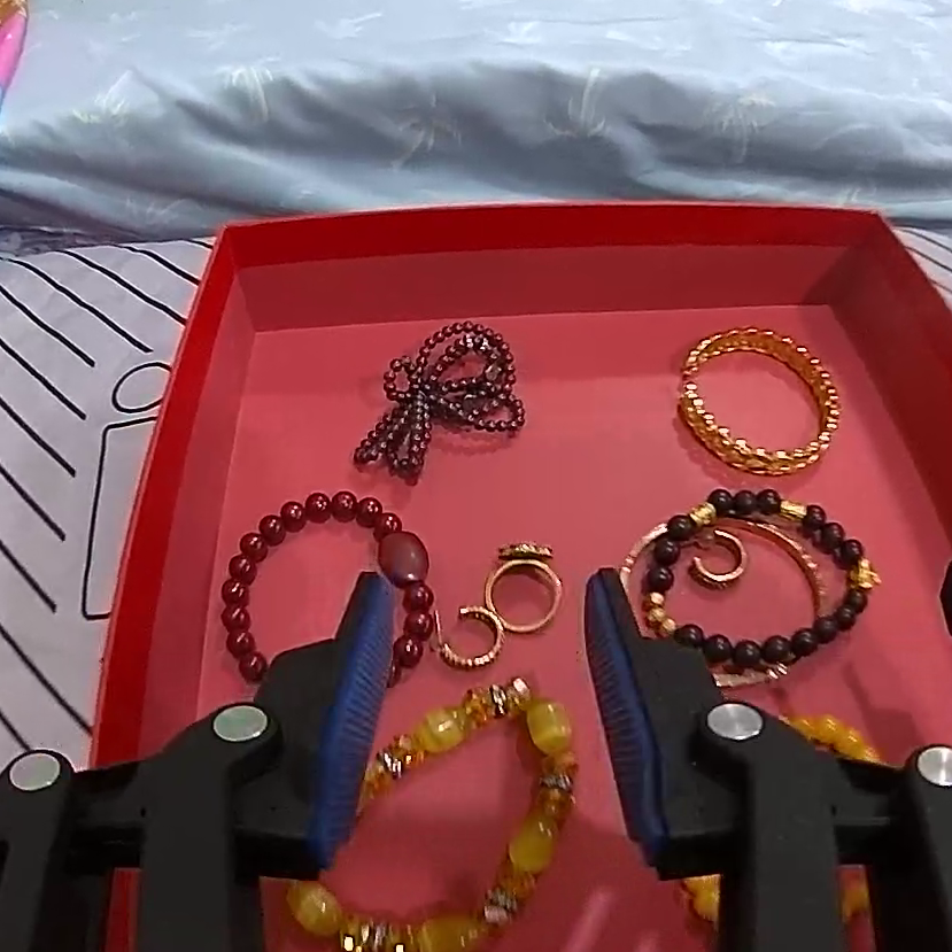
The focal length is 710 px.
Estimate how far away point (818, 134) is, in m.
0.35
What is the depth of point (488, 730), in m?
0.16
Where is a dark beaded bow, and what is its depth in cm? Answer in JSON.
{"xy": [424, 387], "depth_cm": 22.0}
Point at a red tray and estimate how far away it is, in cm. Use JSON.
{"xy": [647, 278], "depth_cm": 24.7}
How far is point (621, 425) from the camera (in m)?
0.23
